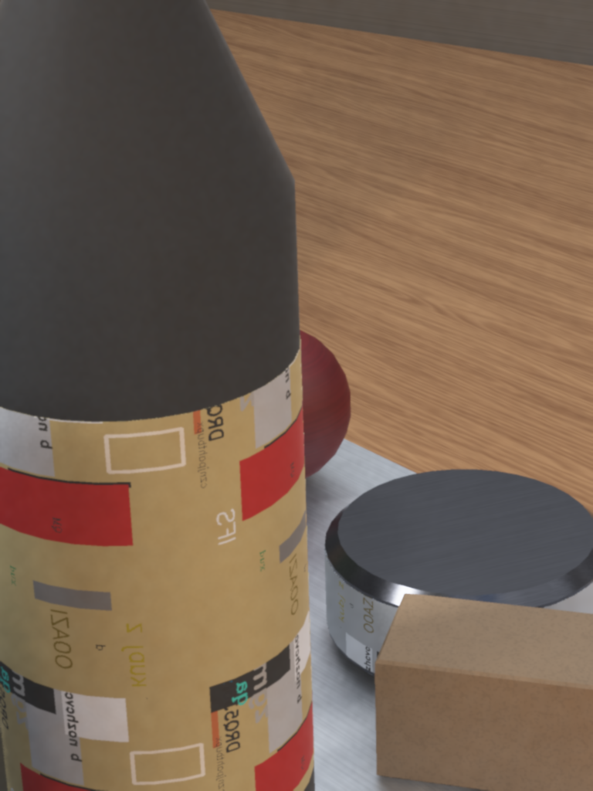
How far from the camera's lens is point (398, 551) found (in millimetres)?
572

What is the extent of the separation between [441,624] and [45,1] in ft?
0.735

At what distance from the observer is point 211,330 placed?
39.1 cm

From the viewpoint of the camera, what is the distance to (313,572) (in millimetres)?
631

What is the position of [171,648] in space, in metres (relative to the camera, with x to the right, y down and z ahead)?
(-0.027, 0.054, 0.417)

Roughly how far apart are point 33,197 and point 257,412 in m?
0.066

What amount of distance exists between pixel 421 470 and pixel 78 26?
6.836ft

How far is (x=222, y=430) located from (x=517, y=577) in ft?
0.589

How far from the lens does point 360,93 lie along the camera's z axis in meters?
3.942

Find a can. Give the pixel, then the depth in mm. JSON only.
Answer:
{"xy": [452, 551], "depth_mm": 571}

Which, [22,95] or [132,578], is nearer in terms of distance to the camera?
[22,95]

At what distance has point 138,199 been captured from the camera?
0.378 metres

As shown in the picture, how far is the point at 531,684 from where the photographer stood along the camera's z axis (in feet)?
1.658

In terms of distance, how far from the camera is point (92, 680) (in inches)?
16.55

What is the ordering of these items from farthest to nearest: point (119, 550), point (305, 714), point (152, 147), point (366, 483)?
point (366, 483), point (305, 714), point (119, 550), point (152, 147)

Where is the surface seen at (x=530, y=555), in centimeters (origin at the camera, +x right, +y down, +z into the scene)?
(6.8, 4.6, 56.8)

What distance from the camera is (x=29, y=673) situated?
428mm

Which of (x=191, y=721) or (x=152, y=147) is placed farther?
(x=191, y=721)
